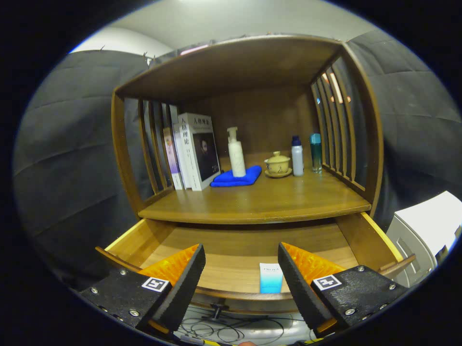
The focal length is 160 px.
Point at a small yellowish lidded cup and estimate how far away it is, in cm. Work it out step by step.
Position in the image: (277, 165)
Endpoints: (265, 164), (289, 164)
Apparent size = 289 − 265 = 24 px
True size ≈ 7.4 cm
Distance = focal length × true size ÷ apparent size = 160 × 7.4 ÷ 24 = 49.3 cm
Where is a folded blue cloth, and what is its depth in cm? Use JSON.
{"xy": [232, 180], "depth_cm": 46.7}
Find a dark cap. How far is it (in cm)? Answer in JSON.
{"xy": [296, 141], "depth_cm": 43.1}
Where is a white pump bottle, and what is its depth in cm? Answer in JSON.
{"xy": [236, 153], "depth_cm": 48.8}
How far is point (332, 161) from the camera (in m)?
0.42
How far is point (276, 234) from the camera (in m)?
0.36
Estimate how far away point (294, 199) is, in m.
0.31
